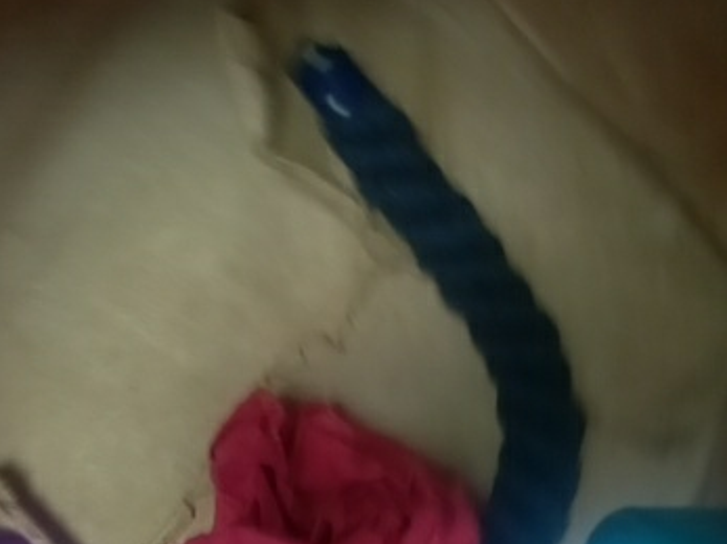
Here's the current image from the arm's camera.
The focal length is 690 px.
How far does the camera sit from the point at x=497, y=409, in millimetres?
Roughly 154 millimetres.

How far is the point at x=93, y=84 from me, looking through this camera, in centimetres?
Roughly 15.7 centimetres.

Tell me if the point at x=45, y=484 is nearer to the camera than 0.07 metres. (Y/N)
N.

